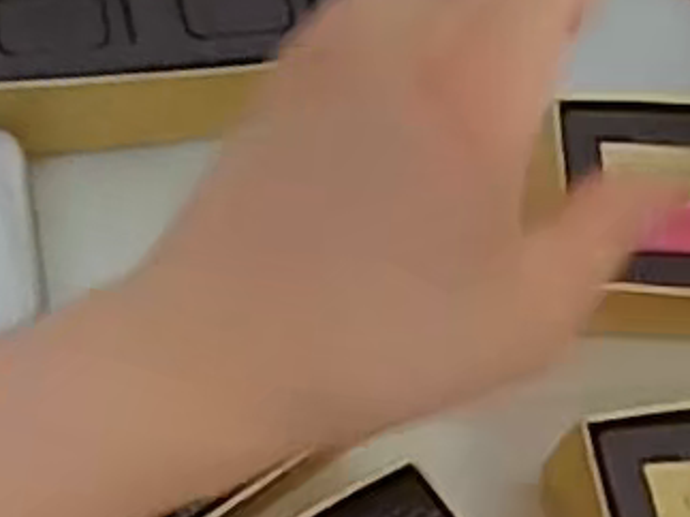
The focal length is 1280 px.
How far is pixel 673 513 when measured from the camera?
0.951ft

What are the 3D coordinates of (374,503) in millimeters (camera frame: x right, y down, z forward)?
(6, 53, 282)

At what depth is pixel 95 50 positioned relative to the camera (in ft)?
1.100

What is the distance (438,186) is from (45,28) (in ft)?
0.480

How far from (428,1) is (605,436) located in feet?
0.374

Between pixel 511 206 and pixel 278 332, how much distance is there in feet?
0.160

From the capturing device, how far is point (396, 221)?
232 mm

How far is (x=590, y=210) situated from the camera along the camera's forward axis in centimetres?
26.5

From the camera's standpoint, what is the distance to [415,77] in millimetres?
231

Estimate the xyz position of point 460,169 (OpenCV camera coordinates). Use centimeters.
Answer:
(2.0, -1.6, 23.3)

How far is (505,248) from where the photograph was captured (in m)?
0.242

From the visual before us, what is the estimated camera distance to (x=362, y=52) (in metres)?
0.236

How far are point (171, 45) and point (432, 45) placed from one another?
0.127 m

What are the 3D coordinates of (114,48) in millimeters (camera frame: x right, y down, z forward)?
(-62, -56, 337)

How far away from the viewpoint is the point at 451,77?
0.230 meters

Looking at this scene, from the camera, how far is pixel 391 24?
235 millimetres
